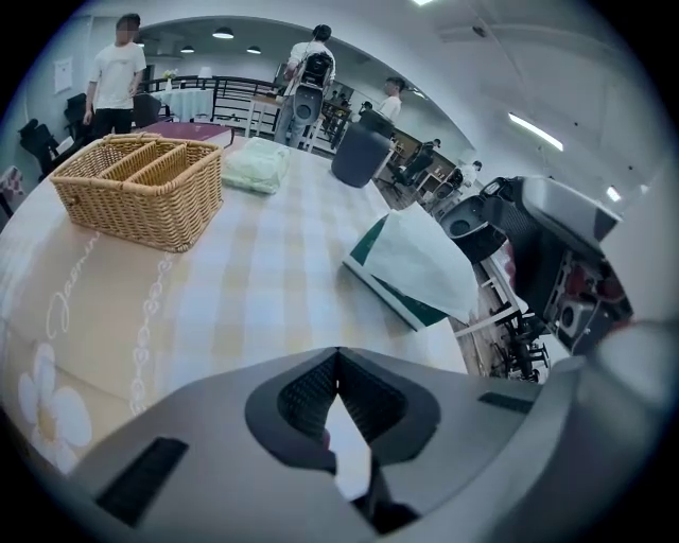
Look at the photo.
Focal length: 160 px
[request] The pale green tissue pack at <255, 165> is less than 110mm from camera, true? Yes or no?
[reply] no
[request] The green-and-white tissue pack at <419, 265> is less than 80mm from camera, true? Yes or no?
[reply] no
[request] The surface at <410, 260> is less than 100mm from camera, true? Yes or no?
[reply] no
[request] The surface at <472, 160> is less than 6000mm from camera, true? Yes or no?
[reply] yes
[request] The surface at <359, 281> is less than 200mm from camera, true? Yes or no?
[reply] no
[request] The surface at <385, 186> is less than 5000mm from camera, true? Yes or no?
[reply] yes
